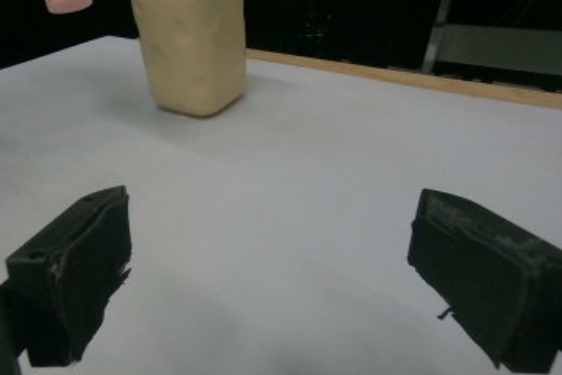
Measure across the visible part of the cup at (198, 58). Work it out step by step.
True size ~ 9.9 cm
Endpoints: (144, 58), (245, 58)
Size in the image = 245 - 144 = 101 px
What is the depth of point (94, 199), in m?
0.08
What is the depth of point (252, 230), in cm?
21.3
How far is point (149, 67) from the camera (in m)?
0.33
